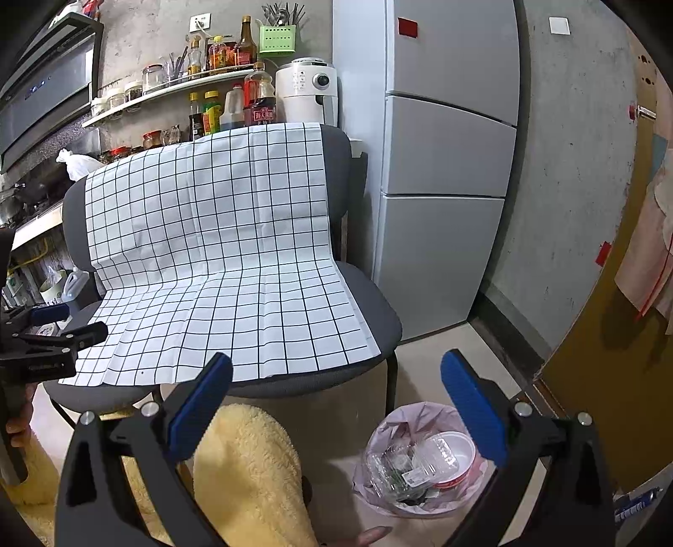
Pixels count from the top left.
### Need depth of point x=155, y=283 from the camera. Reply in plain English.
Around 58.6 centimeters.

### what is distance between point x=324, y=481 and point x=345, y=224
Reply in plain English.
~80.4 centimeters

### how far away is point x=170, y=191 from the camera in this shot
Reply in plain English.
Looks like 50.4 centimeters.

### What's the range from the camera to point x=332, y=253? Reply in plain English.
Estimated at 67.9 centimeters.

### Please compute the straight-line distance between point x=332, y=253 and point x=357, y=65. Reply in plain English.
approx 60.6 centimeters

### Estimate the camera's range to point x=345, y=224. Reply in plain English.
It's roughly 82.0 centimeters from the lens.

